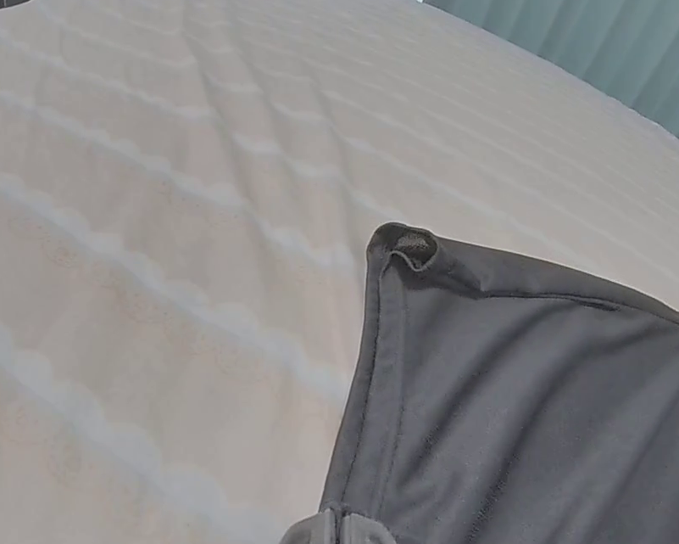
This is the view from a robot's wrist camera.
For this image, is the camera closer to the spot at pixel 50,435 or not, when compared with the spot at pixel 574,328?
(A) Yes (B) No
A
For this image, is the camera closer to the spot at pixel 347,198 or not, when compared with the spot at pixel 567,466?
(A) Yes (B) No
B
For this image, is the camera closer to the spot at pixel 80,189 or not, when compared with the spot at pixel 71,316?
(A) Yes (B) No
B
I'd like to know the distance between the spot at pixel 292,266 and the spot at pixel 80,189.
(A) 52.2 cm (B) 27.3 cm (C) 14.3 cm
C
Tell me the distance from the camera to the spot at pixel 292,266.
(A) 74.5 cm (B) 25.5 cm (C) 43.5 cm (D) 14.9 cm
B
